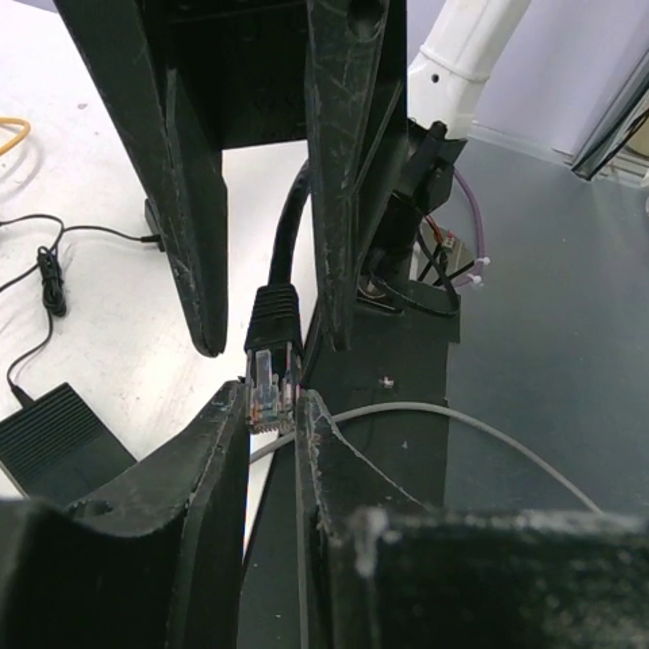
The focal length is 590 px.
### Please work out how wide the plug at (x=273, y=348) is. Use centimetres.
1.3 centimeters

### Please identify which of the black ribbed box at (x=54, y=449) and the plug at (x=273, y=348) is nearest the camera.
the plug

